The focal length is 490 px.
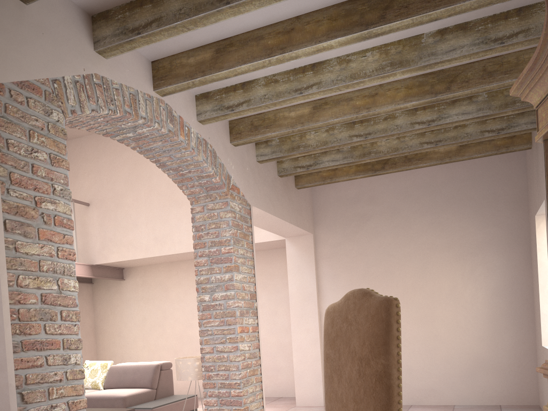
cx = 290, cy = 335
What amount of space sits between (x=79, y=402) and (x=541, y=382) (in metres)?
4.57

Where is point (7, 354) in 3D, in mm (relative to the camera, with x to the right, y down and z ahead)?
(-1248, 86, 2141)

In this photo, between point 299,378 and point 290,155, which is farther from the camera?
point 299,378

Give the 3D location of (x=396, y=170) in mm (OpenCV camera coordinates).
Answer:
(1167, -1807, 5324)

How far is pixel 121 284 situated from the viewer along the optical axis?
8354 millimetres

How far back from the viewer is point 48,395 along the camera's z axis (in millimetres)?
2345

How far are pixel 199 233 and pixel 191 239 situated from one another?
2.83 m

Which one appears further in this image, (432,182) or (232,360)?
(432,182)

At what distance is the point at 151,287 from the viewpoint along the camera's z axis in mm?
8129

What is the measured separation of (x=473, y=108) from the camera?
401 centimetres

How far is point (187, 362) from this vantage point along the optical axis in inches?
176

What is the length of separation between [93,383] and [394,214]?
4493 millimetres

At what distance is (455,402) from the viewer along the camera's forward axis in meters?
5.80

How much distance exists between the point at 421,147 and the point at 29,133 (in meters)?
3.55

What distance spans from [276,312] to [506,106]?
166 inches

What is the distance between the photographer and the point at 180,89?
10.6 feet

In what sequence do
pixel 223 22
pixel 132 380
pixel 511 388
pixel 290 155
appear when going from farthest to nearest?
1. pixel 132 380
2. pixel 511 388
3. pixel 290 155
4. pixel 223 22

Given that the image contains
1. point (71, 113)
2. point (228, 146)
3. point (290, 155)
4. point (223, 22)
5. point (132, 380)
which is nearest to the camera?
point (71, 113)

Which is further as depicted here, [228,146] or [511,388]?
[511,388]

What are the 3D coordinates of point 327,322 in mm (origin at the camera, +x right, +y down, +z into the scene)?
(177, -61, 2336)

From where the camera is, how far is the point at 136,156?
7.30 meters

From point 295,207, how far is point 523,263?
267 centimetres

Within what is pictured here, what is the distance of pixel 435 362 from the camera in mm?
5859
